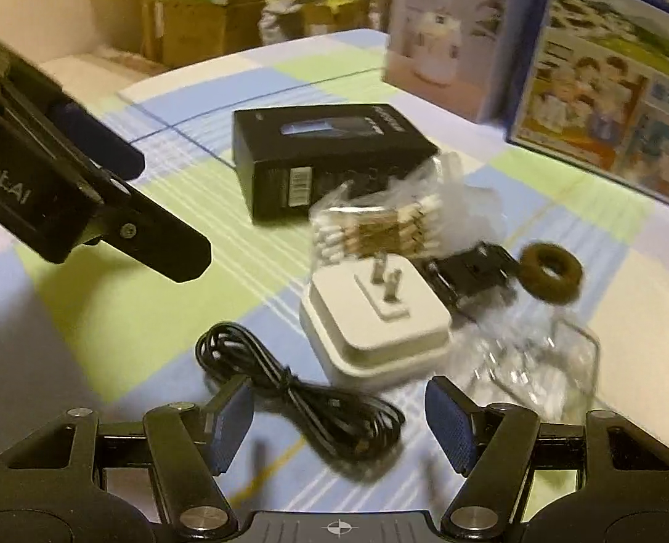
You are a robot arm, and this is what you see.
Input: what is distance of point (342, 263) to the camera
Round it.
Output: Roughly 9 in
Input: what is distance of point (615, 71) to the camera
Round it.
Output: Roughly 13 in
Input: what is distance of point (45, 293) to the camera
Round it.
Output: Roughly 9 in
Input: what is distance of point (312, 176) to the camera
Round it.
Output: Roughly 11 in
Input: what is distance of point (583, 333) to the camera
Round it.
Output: Roughly 10 in
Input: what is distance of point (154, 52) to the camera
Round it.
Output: Roughly 49 in
